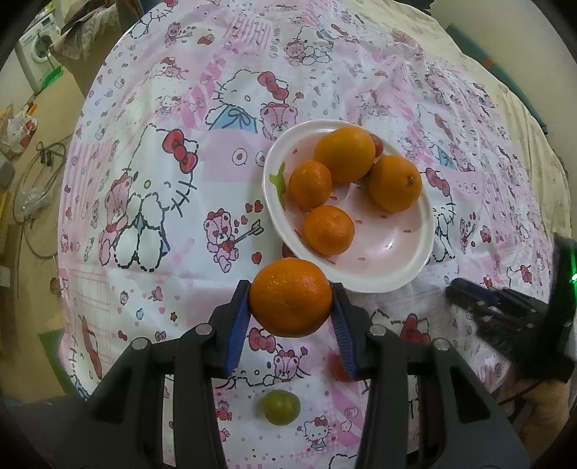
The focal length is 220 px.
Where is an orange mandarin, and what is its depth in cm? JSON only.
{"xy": [289, 289], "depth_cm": 9.9}
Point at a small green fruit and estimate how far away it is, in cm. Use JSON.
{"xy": [281, 407], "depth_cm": 12.9}
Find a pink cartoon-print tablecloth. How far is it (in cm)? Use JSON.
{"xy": [152, 202], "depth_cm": 15.2}
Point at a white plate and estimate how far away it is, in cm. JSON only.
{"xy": [414, 269], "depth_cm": 19.1}
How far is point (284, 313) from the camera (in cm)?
9.7
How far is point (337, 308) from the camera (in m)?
0.10
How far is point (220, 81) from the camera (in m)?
0.23
